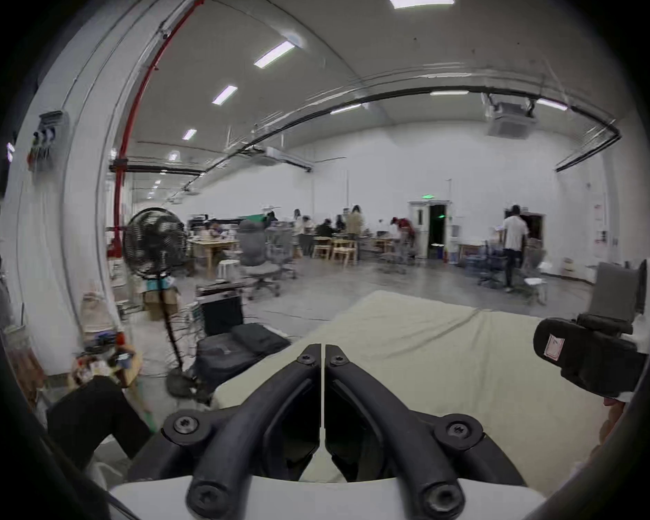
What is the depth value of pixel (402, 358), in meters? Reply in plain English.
About 0.728 metres.
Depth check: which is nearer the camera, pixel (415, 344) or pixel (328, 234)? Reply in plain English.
Looks like pixel (415, 344).
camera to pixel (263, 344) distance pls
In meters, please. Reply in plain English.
Somewhere near 0.804 metres.
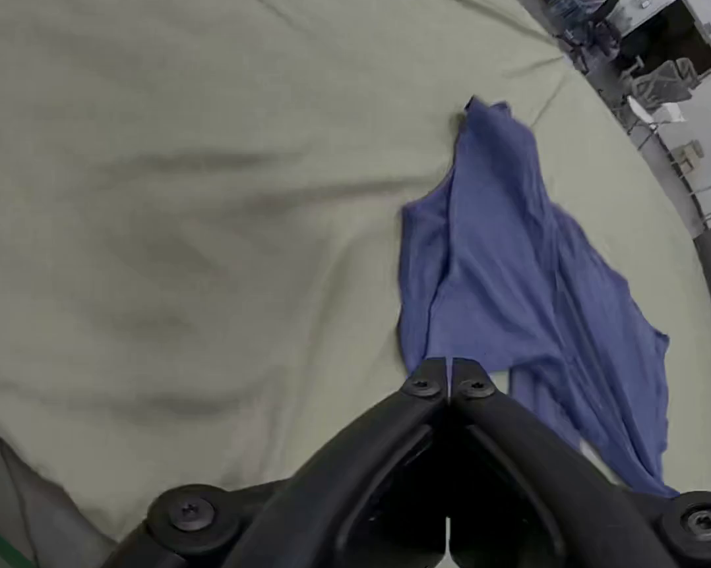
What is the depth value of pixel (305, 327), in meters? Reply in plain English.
About 0.240 metres.
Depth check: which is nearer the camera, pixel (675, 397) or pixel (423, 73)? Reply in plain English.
Looks like pixel (423, 73).
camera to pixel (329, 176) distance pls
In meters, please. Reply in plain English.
Somewhere near 0.286 metres.
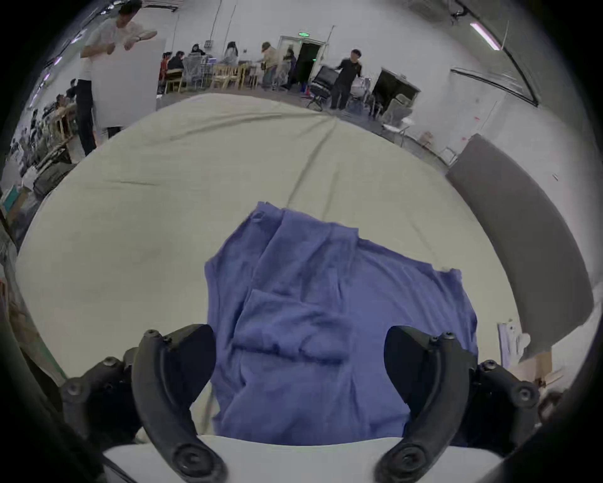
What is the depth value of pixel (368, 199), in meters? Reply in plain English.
About 0.430 metres.
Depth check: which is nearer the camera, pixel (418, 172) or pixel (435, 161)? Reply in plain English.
Looks like pixel (418, 172).
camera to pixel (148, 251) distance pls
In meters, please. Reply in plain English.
Somewhere near 0.204 metres.
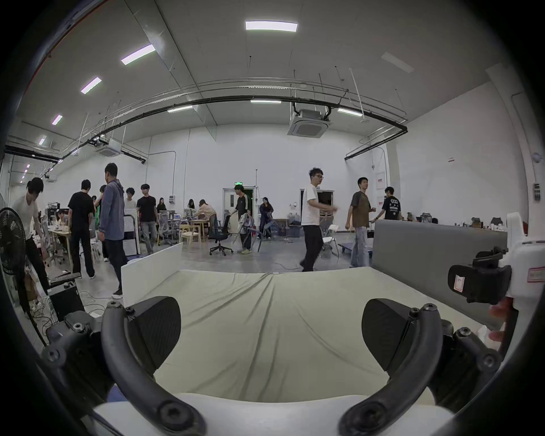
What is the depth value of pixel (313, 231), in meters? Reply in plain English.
About 2.392 metres.
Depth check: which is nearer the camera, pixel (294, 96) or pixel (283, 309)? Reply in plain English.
Looks like pixel (283, 309).
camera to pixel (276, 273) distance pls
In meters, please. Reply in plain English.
Somewhere near 1.455 metres.
